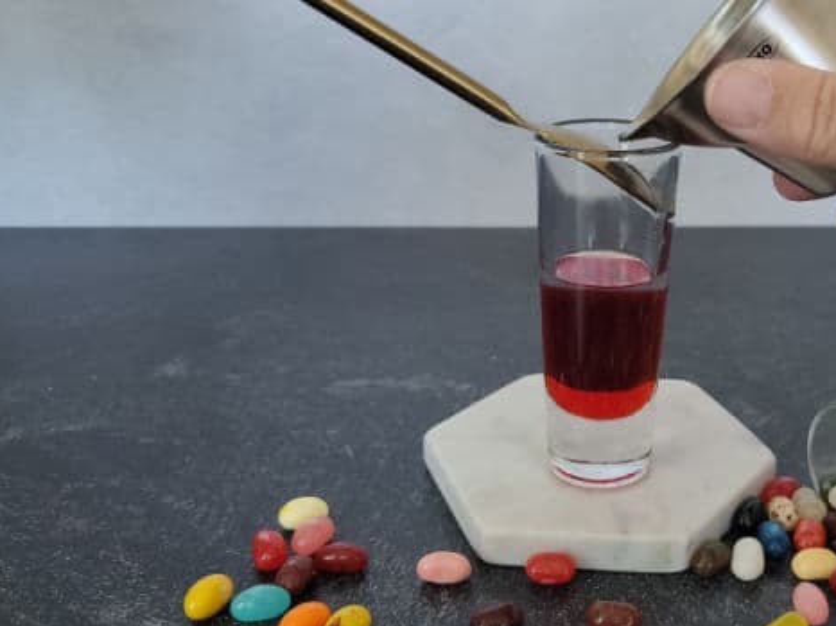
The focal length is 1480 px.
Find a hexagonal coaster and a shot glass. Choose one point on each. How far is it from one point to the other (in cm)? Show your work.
Hexagonal coaster: at (592, 519), depth ≈ 41.4 cm
Shot glass: at (601, 302), depth ≈ 40.5 cm
Difference in the image plane ≈ 6.0 cm
Depth difference = 41.4 - 40.5 = 0.9 cm
Total distance = sqrt(difference in the image plane^2 + depth difference^2) = sqrt(6.0^2 + 0.9^2) = 6.1 cm
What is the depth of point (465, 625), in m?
0.387
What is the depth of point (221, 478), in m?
0.449
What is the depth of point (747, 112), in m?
0.324
